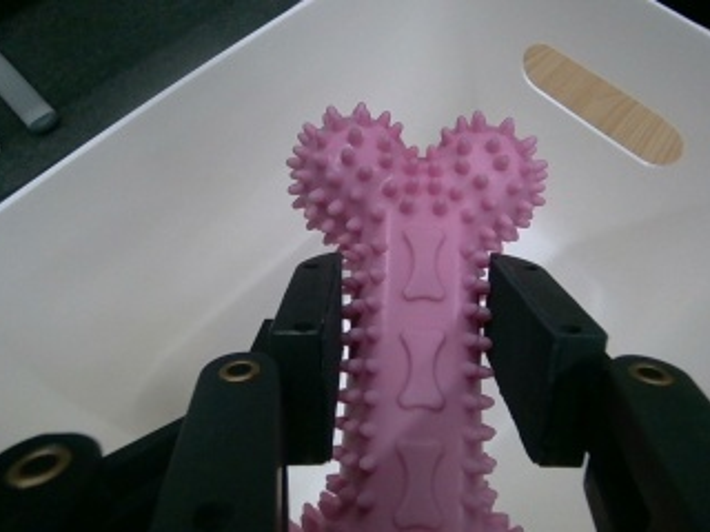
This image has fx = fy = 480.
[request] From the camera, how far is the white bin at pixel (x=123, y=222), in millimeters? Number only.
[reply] 181
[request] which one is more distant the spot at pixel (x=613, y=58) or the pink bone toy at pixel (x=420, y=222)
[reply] spot at pixel (x=613, y=58)
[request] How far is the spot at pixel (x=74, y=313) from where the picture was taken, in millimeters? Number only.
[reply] 188
